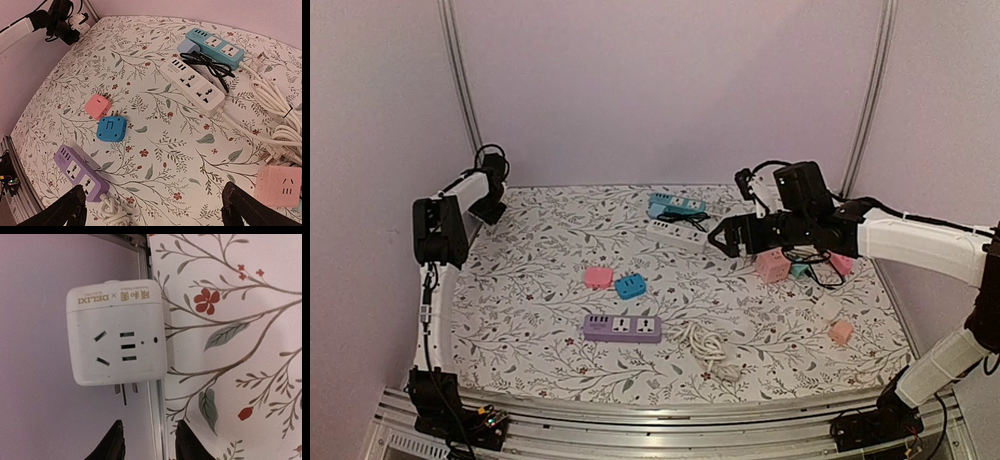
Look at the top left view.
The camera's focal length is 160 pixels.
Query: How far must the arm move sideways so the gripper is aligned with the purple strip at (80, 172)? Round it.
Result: 14 centimetres left
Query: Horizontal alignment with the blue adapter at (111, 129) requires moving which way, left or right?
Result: Left
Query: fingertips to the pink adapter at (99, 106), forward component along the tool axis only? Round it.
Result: 29 centimetres
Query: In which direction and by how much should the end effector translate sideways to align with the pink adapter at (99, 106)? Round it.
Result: 12 centimetres left
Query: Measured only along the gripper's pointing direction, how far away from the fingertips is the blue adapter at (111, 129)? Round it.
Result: 23 centimetres
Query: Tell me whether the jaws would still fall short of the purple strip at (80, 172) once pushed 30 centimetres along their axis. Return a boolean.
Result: False
